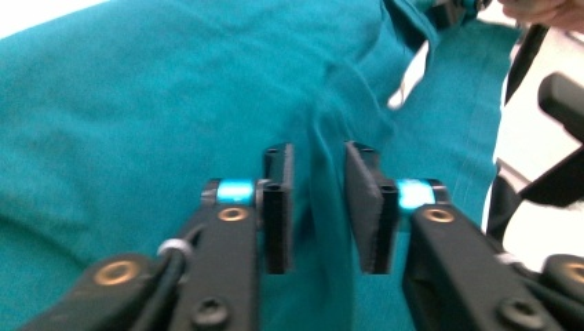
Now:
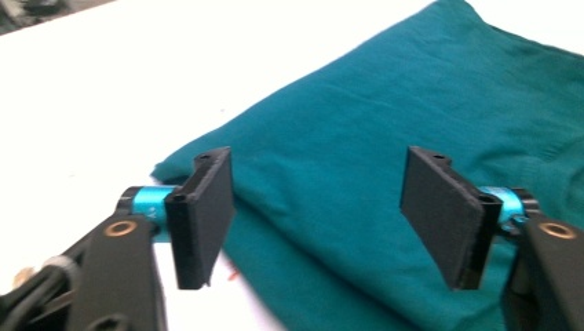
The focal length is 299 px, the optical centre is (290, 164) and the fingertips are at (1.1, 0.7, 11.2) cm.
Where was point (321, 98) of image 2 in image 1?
[160, 21]
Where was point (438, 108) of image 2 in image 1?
[326, 51]
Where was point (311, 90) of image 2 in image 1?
[144, 6]
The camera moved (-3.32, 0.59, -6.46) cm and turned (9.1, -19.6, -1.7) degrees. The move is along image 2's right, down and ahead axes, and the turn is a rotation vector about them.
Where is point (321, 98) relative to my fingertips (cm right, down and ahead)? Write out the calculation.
In image 1: (160, 21)
Lens distortion: small
Without the rotation = (160, 21) rotated by (-9.1, 19.6, 1.7) degrees = (277, 82)
Parallax in x = 277 - 321 = -44 px
Pixels from centre = 277 - 290 = -13 px
Depth = (focal length × move right - pixels from centre × move ahead) / parallax = (299 × (-3.32) - (-13) × (-6.46)) / (-44) = (-992.68 - 83.98) / (-44) = -1076.66 / (-44) = 24.5 cm
Right of the camera = (x - centre x) × depth / focal length = (321 - 290) × 24.5 / 299 = 2.5 cm
Down from the camera = (y - centre y) × depth / focal length = (98 - 164) × 24.5 / 299 = -5.4 cm
Offset = (right, down, depth) - fingertips = (2.5, -5.4, 24.5) - (1.1, 0.7, 11.2) = (1.4, -6.1, 13.3) cm
If I closed now, would that point be between the fingertips? no
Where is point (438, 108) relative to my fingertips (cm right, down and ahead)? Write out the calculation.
In image 1: (326, 51)
Lens distortion: small
Without the rotation = (326, 51) rotated by (-9.1, 19.6, 1.7) degrees = (437, 97)
Parallax in y = 97 - 108 = -11 px
Pixels from centre = 97 - 164 = -67 px
Depth = (focal length × move down - pixels from centre × move ahead) / parallax = (299 × 0.59 - (-67) × (-6.46)) / (-11) = (176.41 - 432.82) / (-11) = -256.41 / (-11) = 23.3 cm
Right of the camera = (x - centre x) × depth / focal length = (438 - 290) × 23.3 / 299 = 11.5 cm
Down from the camera = (y - centre y) × depth / focal length = (108 - 164) × 23.3 / 299 = -4.4 cm
Offset = (right, down, depth) - fingertips = (11.5, -4.4, 23.3) - (1.1, 0.7, 11.2) = (10.4, -5.1, 12.1) cm
If I closed now, would that point be between the fingertips? no
